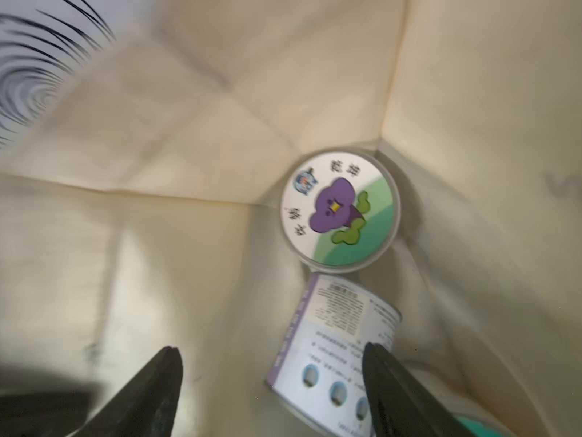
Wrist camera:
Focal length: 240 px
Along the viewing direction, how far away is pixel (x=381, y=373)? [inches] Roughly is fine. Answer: 3 in.
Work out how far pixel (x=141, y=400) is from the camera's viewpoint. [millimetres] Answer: 65 mm.
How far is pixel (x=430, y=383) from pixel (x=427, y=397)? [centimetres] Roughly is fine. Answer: 15 cm.
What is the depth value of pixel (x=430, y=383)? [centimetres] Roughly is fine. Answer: 18 cm.
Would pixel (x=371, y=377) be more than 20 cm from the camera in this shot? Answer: Nope.
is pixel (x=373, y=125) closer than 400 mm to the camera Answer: Yep.
